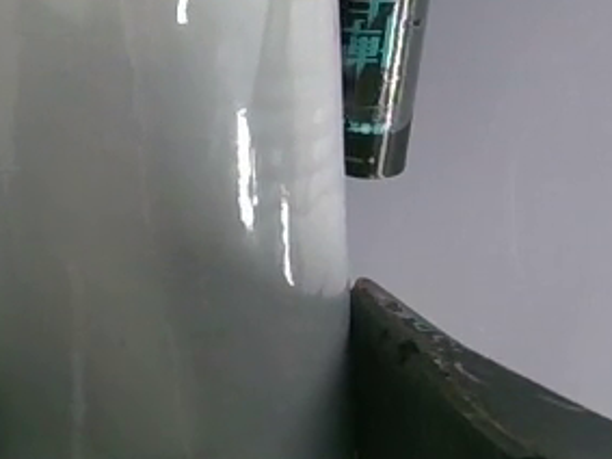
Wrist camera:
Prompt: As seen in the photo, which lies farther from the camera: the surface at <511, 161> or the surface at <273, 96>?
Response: The surface at <511, 161> is further away.

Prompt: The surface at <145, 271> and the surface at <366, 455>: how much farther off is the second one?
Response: Around 0.026 metres deeper.

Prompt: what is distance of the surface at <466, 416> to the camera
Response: Somewhere near 0.090 metres.

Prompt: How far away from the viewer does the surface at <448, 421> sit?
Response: Depth: 0.093 metres.

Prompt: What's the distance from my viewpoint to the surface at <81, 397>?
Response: Approximately 0.107 metres.

